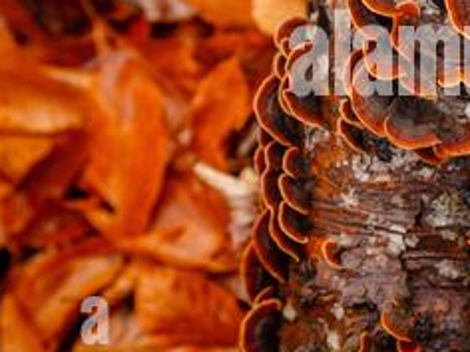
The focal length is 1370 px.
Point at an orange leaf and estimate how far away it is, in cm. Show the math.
Location: (126, 146)
Endpoints: (124, 235), (128, 54)
Apparent size = √((128 − 124)² + (235 − 54)²) = 181 px
Actual size ≈ 6.9 cm
Depth = focal length × actual size ÷ apparent size = 1370 × 6.9 ÷ 181 = 52.2 cm
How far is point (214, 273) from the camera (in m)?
0.506
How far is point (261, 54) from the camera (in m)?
0.542
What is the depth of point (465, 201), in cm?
39.8
